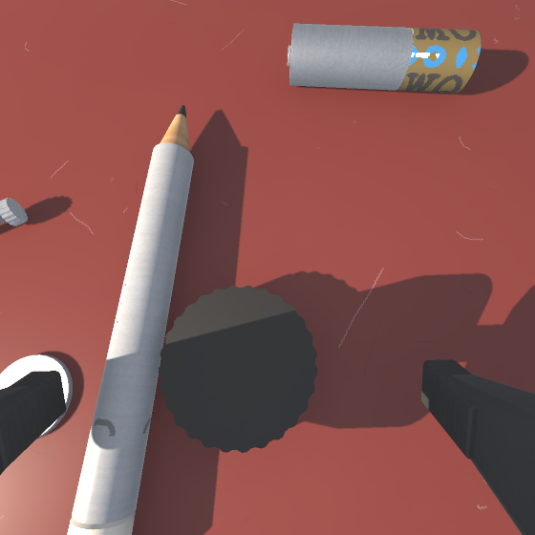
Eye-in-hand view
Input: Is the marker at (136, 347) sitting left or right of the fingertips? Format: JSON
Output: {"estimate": "left"}
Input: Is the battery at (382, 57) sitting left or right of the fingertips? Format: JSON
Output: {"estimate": "right"}
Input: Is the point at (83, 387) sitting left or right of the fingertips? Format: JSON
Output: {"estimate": "left"}
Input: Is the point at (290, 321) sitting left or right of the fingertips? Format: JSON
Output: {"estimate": "right"}
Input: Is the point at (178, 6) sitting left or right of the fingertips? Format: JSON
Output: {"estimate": "left"}
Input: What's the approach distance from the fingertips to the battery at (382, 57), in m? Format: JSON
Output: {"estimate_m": 0.053}
